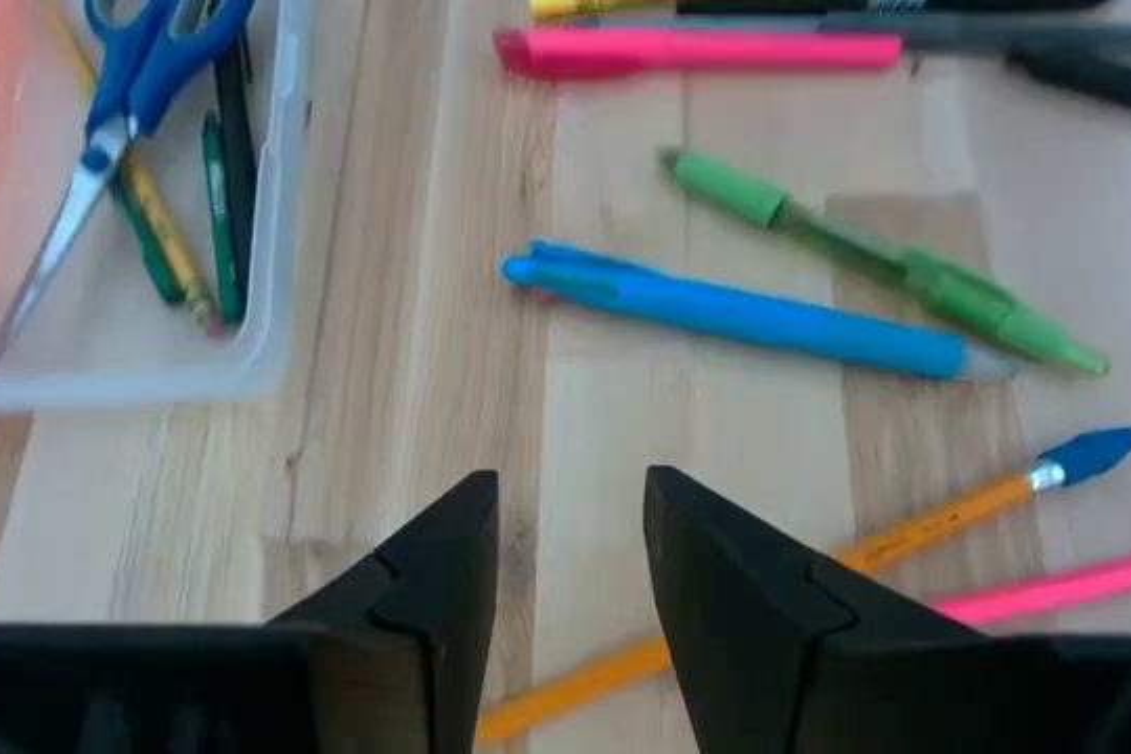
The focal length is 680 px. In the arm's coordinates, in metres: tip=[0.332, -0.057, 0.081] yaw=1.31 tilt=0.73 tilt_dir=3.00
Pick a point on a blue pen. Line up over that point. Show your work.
Blue pen: pixel (740, 313)
Where the gripper would land: (584, 570)
Gap right in the image: about 0.048 m
Gap up in the image: about 0.071 m
Image right, in the arm's axes = (cos(yaw), sin(yaw)) = (cos(1.31), sin(1.31)) = (0.258, 0.966)
Image up, in the arm's axes = (-sin(yaw), cos(yaw)) = (-0.966, 0.258)
Move = gap right * image right + gap up * image up = 0.048 * (0.258, 0.966) + 0.071 * (-0.966, 0.258) = (-0.056, 0.065) m
Goal = tip + move = (0.332, -0.057) + (-0.056, 0.065) = (0.276, 0.008) m
Length of the move = sqrt((-0.056)^2 + 0.065^2) = 0.086 m
Already lined up (within 0.02 m)? 0.086 >= 0.02, so no
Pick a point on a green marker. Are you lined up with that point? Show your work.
Green marker: pixel (886, 260)
Where the gripper would land: (584, 570)
Gap right in the image: about 0.094 m
Gap up in the image: about 0.087 m
Image right, in the arm's axes = (cos(yaw), sin(yaw)) = (cos(1.31), sin(1.31)) = (0.258, 0.966)
Image up, in the arm's axes = (-sin(yaw), cos(yaw)) = (-0.966, 0.258)
Move = gap right * image right + gap up * image up = 0.094 * (0.258, 0.966) + 0.087 * (-0.966, 0.258) = (-0.060, 0.113) m
Goal = tip + move = (0.332, -0.057) + (-0.060, 0.113) = (0.272, 0.056) m
Length of the move = sqrt((-0.060)^2 + 0.113^2) = 0.128 m
Lined up (within 0.02 m)? 0.128 >= 0.02, so no
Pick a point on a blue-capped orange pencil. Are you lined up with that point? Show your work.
Blue-capped orange pencil: pixel (928, 520)
Where the gripper would land: (584, 570)
Gap right in the image: about 0.092 m
Gap up in the image: about 0.010 m
Image right, in the arm's axes = (cos(yaw), sin(yaw)) = (cos(1.31), sin(1.31)) = (0.258, 0.966)
Image up, in the arm's axes = (-sin(yaw), cos(yaw)) = (-0.966, 0.258)
Move = gap right * image right + gap up * image up = 0.092 * (0.258, 0.966) + 0.010 * (-0.966, 0.258) = (0.014, 0.091) m
Goal = tip + move = (0.332, -0.057) + (0.014, 0.091) = (0.346, 0.034) m
Length of the move = sqrt(0.014^2 + 0.091^2) = 0.092 m
Lined up (within 0.02 m)? 0.092 >= 0.02, so no
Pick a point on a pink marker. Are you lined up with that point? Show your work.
Pink marker: pixel (698, 53)
Where the gripper would land: (584, 570)
Gap right in the image: about 0.046 m
Gap up in the image: about 0.172 m
Image right, in the arm's axes = (cos(yaw), sin(yaw)) = (cos(1.31), sin(1.31)) = (0.258, 0.966)
Image up, in the arm's axes = (-sin(yaw), cos(yaw)) = (-0.966, 0.258)
Move = gap right * image right + gap up * image up = 0.046 * (0.258, 0.966) + 0.172 * (-0.966, 0.258) = (-0.154, 0.089) m
Goal = tip + move = (0.332, -0.057) + (-0.154, 0.089) = (0.178, 0.032) m
Length of the move = sqrt((-0.154)^2 + 0.089^2) = 0.178 m
Lined up (within 0.02 m)? 0.178 >= 0.02, so no
